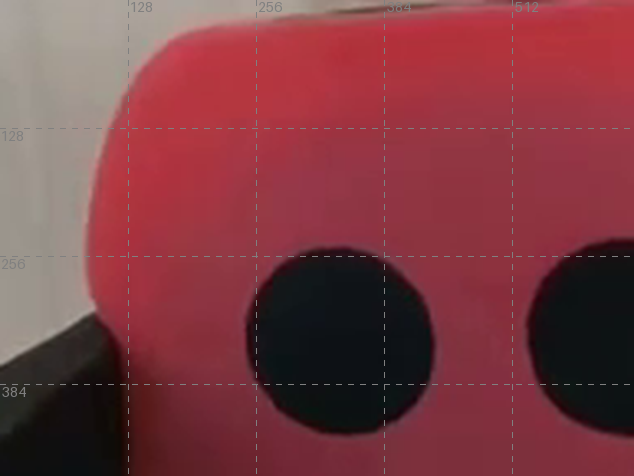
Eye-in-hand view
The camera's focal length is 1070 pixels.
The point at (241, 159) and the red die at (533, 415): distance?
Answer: The distance is about 35 millimeters.
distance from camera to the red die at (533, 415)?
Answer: Maybe 95 millimeters.
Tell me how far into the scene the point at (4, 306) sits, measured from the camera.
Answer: Looks like 198 millimeters.
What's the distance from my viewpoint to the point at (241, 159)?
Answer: The camera is 97 millimeters from the point at (241, 159).
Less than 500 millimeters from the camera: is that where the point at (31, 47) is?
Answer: yep
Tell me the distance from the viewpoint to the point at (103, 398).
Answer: About 98 millimeters from the camera.
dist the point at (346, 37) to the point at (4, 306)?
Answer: They're about 122 millimeters apart.
